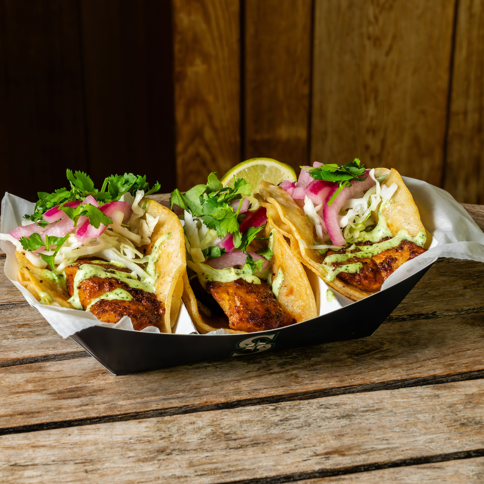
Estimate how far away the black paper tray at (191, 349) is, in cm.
71.9
